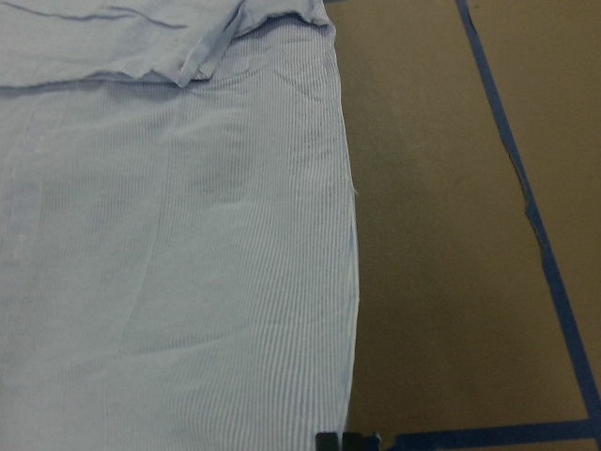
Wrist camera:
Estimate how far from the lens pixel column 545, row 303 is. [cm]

29.5 centimetres

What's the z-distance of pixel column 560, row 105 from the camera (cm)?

36.3 centimetres

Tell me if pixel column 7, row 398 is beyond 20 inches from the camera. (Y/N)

N

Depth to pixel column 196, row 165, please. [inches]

14.3 inches

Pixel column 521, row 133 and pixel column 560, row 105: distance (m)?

0.045 metres

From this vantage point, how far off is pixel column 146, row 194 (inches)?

14.1 inches

